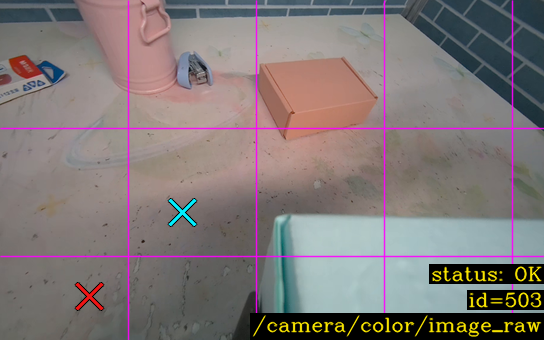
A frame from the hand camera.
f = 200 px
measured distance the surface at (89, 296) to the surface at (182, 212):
9.8 cm
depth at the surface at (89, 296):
16.2 cm
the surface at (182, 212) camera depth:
21.4 cm
